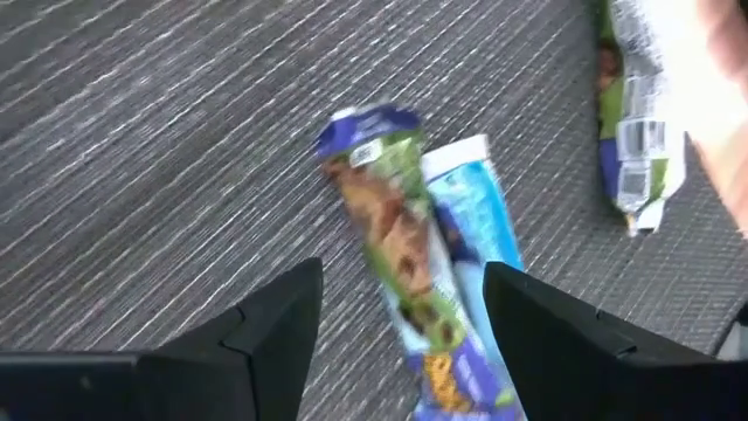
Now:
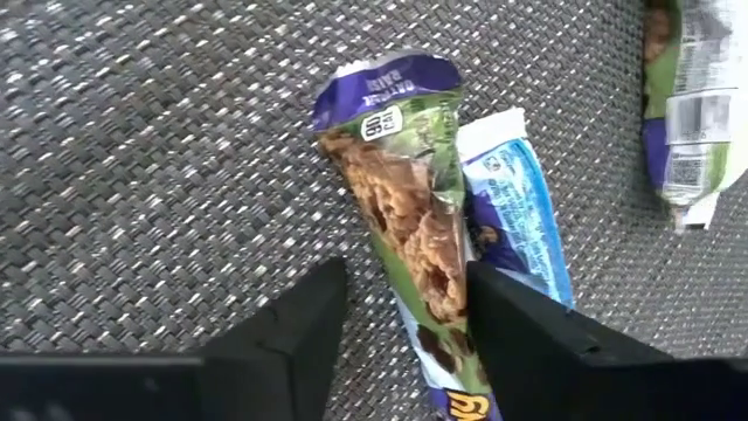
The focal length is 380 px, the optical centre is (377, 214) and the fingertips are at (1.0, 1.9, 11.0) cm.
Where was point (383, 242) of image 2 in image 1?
[369, 239]
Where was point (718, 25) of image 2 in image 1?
[651, 64]
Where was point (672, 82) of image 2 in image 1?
[620, 109]
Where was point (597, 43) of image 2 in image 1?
[553, 79]
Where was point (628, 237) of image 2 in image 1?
[588, 240]
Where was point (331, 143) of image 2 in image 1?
[330, 167]
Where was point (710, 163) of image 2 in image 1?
[652, 176]
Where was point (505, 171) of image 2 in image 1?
[461, 186]
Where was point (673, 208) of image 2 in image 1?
[627, 215]
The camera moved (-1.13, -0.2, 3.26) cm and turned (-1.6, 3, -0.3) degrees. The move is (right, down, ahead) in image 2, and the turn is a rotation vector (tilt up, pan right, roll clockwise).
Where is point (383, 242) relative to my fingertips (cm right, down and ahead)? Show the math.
Match in image 1: (369, 239)
Lens distortion: small
Without the rotation = (369, 239) rotated by (1.6, -3, 0.3) degrees = (349, 228)
Parallax in x = 349 - 383 = -34 px
Pixels from centre = 349 - 377 = -28 px
Depth = (focal length * move right - pixels from centre * move ahead) / parallax = (380 * (-1.13) - (-28) * 3.26) / (-34) = (-429.4 - (-91.28)) / (-34) = -338.12 / (-34) = 9.9 cm
Right of the camera = (x - centre x) * depth / focal length = (383 - 377) * 9.9 / 380 = 0.2 cm
Down from the camera = (y - centre y) * depth / focal length = (242 - 214) * 9.9 / 380 = 0.7 cm
From the fingertips = (right, down, depth) - fingertips = (0.2, 0.7, 9.9) - (1.0, 1.9, 11.0) = (-0.8, -1.2, -1.1) cm
Between the fingers? maybe
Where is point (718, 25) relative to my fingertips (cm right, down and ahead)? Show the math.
Match in image 1: (651, 64)
Lens distortion: small
Without the rotation = (651, 64) rotated by (1.6, -3, 0.3) degrees = (625, 59)
Parallax in x = 625 - 718 = -93 px
Pixels from centre = 625 - 377 = 248 px
Depth = (focal length * move right - pixels from centre * move ahead) / parallax = (380 * (-1.13) - 248 * 3.26) / (-93) = (-429.4 - 808.48) / (-93) = -1237.88 / (-93) = 13.3 cm
Right of the camera: about 12.1 cm
Down from the camera: about -6.7 cm
From the fingertips = (right, down, depth) - fingertips = (12.1, -6.7, 13.3) - (1.0, 1.9, 11.0) = (11.1, -8.6, 2.3) cm
Between the fingers? no
